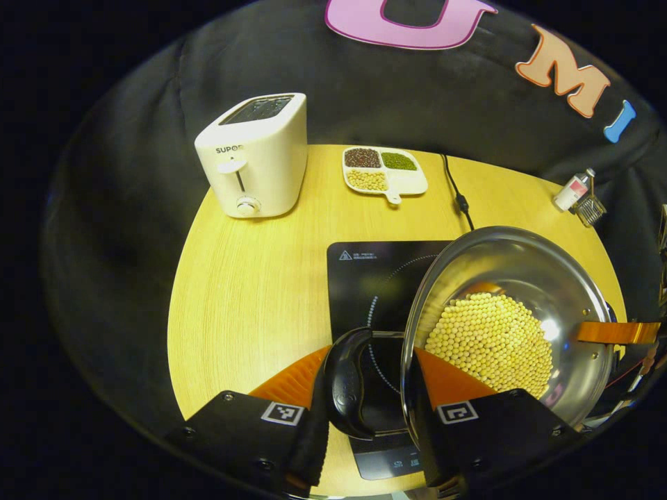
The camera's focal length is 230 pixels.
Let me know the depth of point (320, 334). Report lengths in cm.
23.7 cm
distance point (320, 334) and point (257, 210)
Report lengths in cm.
21.0 cm
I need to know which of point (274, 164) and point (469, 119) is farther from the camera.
point (469, 119)
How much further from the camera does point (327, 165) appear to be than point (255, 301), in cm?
14.7 cm
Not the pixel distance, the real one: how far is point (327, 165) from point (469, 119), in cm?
34.1 cm
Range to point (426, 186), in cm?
36.8 cm
